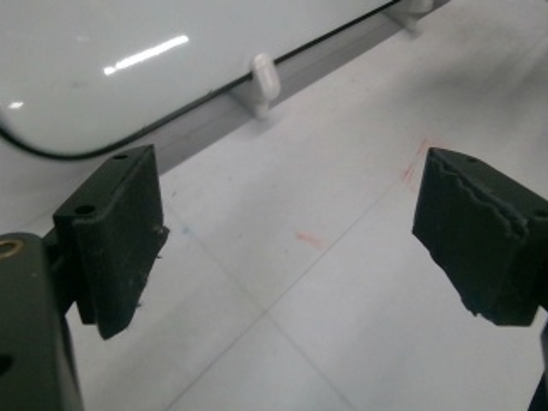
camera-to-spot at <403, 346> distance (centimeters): 16
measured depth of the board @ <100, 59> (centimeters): 14
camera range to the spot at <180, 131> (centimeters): 19
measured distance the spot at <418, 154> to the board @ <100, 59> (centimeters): 18
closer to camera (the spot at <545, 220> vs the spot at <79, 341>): spot at <545, 220>
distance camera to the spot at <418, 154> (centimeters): 23
